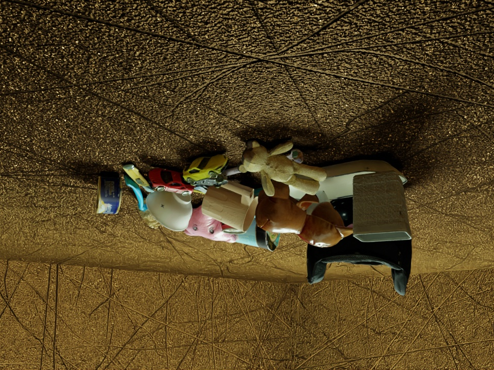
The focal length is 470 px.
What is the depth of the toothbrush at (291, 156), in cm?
91.3
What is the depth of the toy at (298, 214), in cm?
95.7
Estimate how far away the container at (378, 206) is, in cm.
86.4
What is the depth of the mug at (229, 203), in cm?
102.8
